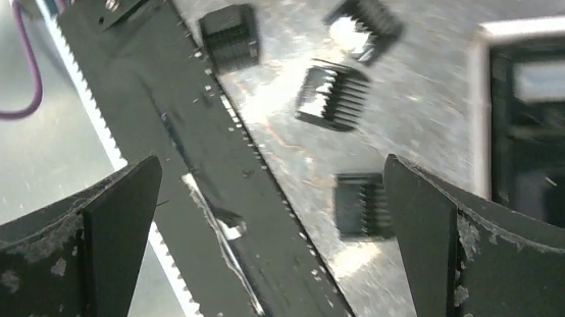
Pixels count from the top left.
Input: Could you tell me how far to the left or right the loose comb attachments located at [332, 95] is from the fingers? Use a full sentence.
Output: The left/right displacement of the loose comb attachments located at [332, 95] relative to the tool tip is 1.8 inches to the right.
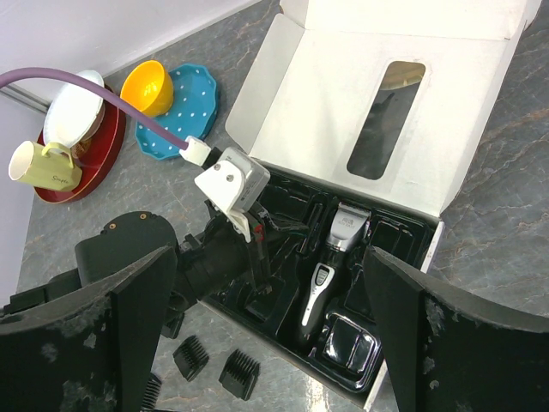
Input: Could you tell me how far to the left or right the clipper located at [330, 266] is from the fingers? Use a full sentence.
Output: The left/right displacement of the clipper located at [330, 266] relative to the tool tip is 2.8 inches to the right.
